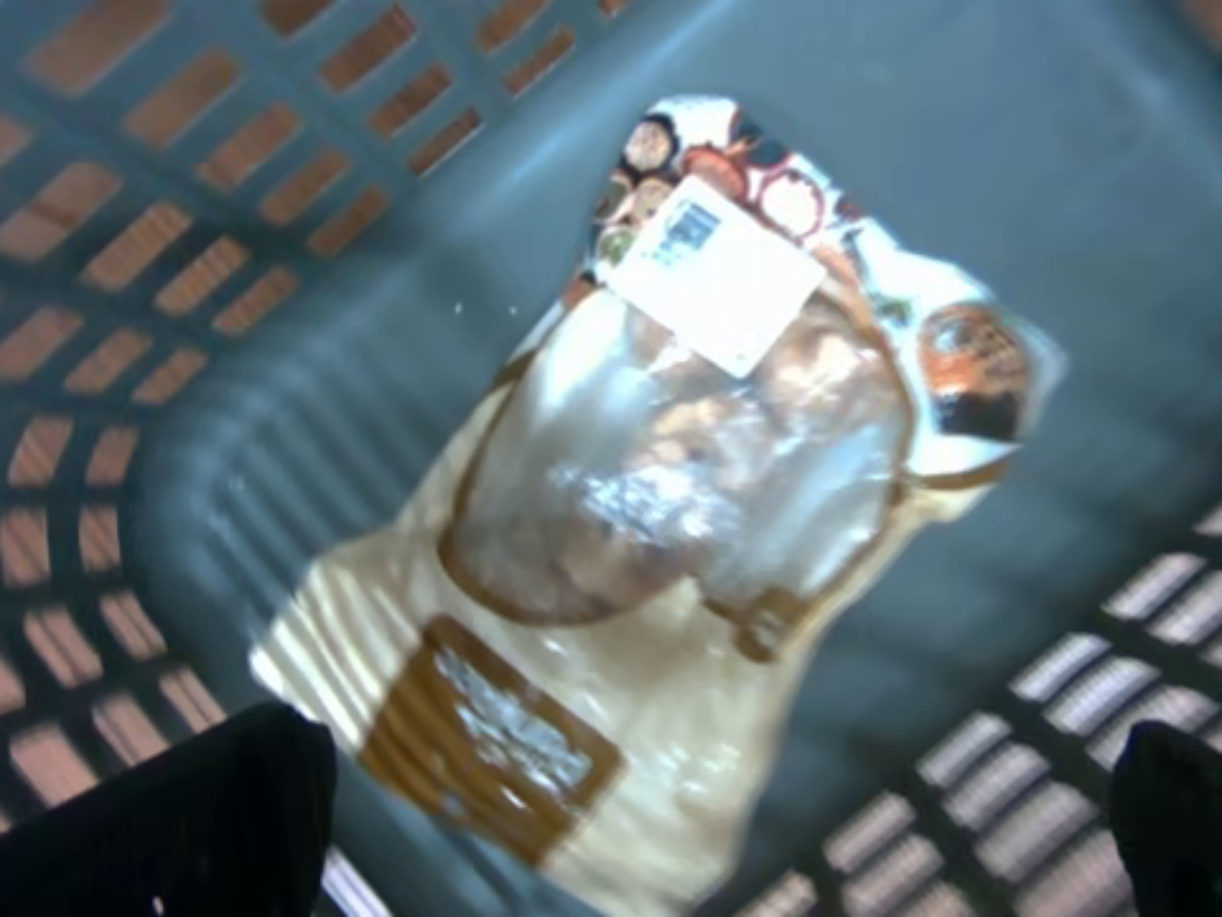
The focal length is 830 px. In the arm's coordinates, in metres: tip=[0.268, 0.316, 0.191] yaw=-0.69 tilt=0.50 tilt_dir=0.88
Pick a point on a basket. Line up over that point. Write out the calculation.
Basket: at (250, 194)
Spot straight below the gripper: (716, 602)
Offset right in the image ≈ -0.119 m
Offset up in the image ≈ 0.105 m
Image right, in the arm's axes = (cos(yaw), sin(yaw)) = (cos(-0.69), sin(-0.69)) = (0.771, -0.637)
Image up, in the arm's axes = (-sin(yaw), cos(yaw)) = (0.637, 0.771)
Move = offset right × image right + offset up × image up = -0.119 × (0.771, -0.637) + 0.105 × (0.637, 0.771) = (-0.025, 0.157) m
Target = tip + move = (0.268, 0.316) + (-0.025, 0.157) = (0.243, 0.473) m
Distance to move = √((-0.025)² + 0.157²) = 0.159 m
Lined up before the move (within 0.02 m)? 0.159 ≥ 0.02, so no
